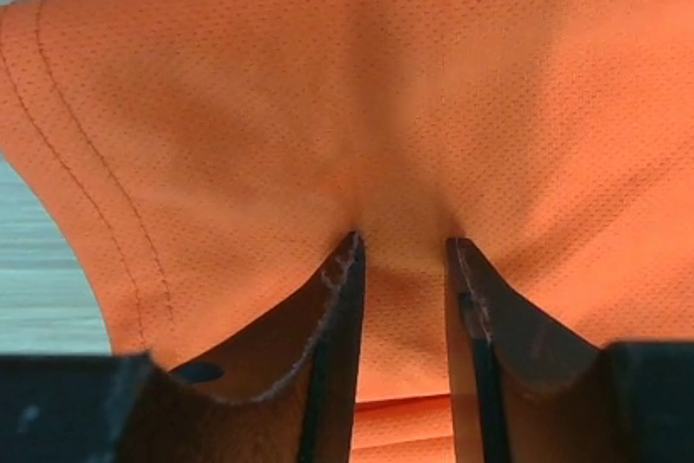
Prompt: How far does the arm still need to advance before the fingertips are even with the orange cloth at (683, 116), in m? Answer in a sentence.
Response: Along where the gripper points, the separation between its tips and the orange cloth at (683, 116) is 0.013 metres.

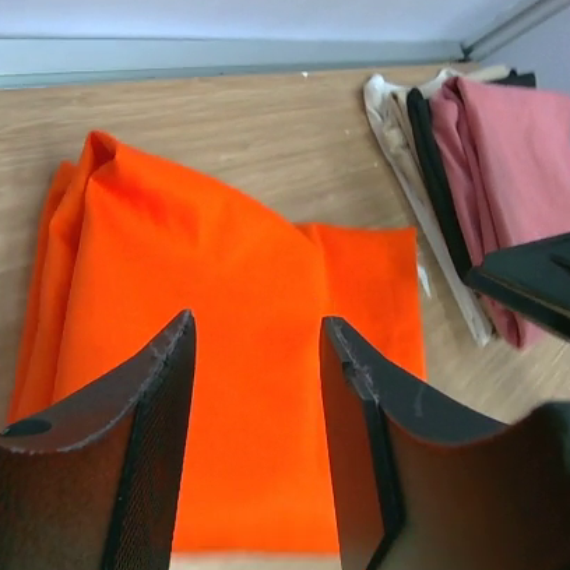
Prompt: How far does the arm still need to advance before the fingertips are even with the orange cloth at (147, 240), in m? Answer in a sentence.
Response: Along where the gripper points, the separation between its tips and the orange cloth at (147, 240) is 0.088 metres.

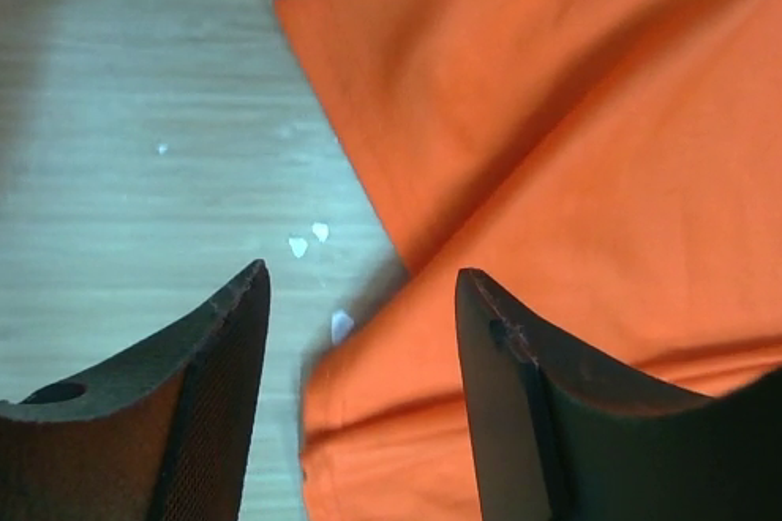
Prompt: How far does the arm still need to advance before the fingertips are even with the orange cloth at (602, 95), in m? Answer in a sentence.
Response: Along where the gripper points, the separation between its tips and the orange cloth at (602, 95) is 0.074 metres.

